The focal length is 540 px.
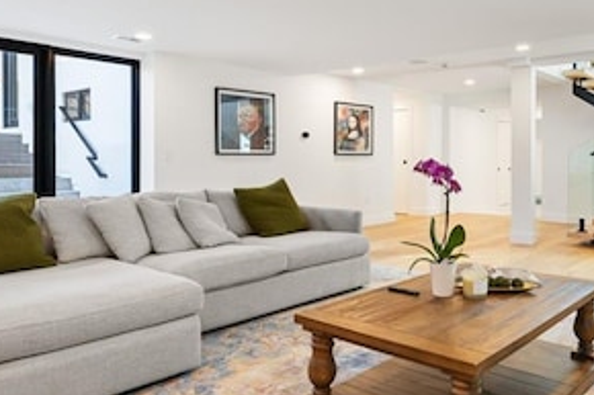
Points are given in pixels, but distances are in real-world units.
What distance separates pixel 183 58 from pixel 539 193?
6045 millimetres

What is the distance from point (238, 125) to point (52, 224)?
3648 mm

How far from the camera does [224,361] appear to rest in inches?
119

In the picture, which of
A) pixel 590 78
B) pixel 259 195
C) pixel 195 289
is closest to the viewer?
pixel 195 289

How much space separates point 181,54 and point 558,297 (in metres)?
4.99

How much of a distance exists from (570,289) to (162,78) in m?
4.95

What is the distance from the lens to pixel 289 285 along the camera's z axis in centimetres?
390

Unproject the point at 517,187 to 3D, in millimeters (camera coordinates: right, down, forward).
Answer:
(2804, -130, 6532)

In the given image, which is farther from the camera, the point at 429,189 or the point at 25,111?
the point at 429,189

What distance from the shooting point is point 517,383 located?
93.6 inches

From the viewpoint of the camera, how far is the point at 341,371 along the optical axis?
2775mm

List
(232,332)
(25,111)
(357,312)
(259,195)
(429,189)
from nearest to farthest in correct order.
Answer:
(357,312)
(232,332)
(259,195)
(25,111)
(429,189)

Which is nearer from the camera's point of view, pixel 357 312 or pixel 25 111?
pixel 357 312

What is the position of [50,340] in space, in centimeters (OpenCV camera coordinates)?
(-99, 59, 240)

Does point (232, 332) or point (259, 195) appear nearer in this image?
point (232, 332)

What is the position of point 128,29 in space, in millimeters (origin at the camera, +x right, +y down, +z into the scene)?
(-1472, -1516, 5069)

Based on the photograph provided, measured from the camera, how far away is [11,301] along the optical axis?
97.1 inches

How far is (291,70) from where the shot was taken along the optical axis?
23.2ft

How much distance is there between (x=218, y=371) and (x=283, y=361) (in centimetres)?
34

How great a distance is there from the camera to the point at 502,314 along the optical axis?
2.12 meters

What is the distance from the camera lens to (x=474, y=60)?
20.9 ft

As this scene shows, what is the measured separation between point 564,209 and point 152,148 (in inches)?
249

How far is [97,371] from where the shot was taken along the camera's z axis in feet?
8.30
